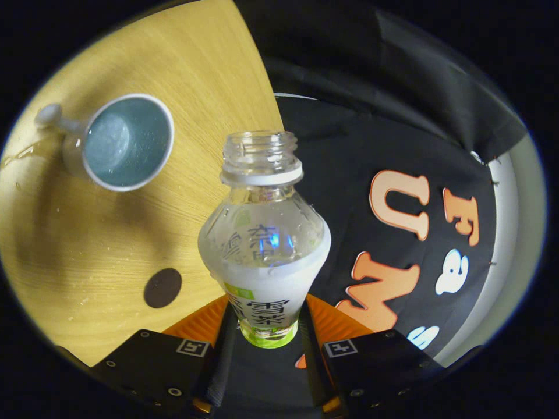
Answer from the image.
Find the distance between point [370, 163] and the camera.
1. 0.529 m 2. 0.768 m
2
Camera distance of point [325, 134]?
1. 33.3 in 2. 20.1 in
1
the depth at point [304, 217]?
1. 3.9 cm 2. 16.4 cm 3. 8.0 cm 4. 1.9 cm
3
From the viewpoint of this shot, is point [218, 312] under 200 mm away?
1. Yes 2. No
1
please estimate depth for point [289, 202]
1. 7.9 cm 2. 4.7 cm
1
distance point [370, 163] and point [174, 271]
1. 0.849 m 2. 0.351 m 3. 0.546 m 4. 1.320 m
1
